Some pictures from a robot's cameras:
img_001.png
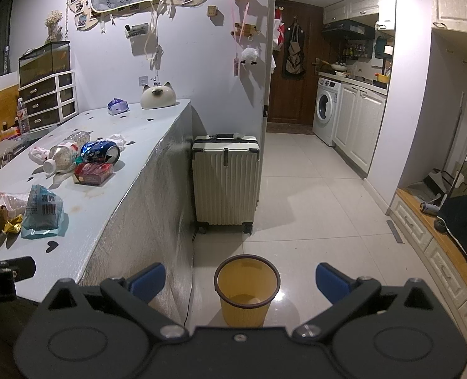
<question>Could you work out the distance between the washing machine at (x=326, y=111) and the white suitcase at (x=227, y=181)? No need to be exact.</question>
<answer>Somewhere around 2.1 meters.</answer>
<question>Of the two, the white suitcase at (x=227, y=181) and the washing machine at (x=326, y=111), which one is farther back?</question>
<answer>The washing machine.</answer>
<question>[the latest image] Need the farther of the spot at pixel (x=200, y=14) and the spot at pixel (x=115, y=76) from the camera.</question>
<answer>the spot at pixel (x=115, y=76)</answer>
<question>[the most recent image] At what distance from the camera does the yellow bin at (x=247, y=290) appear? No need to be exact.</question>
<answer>That's 1.0 meters.</answer>
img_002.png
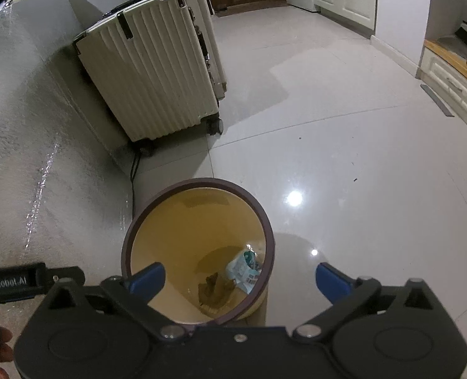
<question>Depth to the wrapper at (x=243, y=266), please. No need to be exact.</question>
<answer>Its depth is about 0.5 meters.</answer>
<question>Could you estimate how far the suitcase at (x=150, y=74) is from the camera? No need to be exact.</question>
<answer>The suitcase at (x=150, y=74) sits about 0.6 meters away.</answer>
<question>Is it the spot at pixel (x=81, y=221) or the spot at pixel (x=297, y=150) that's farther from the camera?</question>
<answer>It's the spot at pixel (x=297, y=150).</answer>
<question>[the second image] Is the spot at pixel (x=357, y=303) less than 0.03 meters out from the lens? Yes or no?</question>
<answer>No.</answer>
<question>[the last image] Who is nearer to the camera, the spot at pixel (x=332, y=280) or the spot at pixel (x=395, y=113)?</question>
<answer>The spot at pixel (x=332, y=280) is closer to the camera.</answer>
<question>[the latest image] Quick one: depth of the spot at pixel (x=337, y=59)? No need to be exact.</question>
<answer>The camera is 1.0 meters from the spot at pixel (x=337, y=59).</answer>
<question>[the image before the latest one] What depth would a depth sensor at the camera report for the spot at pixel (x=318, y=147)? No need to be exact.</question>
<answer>The camera is 2.7 meters from the spot at pixel (x=318, y=147).</answer>
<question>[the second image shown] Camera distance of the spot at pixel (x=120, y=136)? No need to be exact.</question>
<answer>The spot at pixel (x=120, y=136) sits about 0.8 meters away.</answer>
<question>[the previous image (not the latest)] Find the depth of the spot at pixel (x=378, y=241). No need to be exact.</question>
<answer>The depth is 1.3 meters.</answer>
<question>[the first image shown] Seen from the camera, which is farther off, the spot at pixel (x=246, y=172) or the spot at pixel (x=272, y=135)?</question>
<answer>The spot at pixel (x=272, y=135) is further away.</answer>
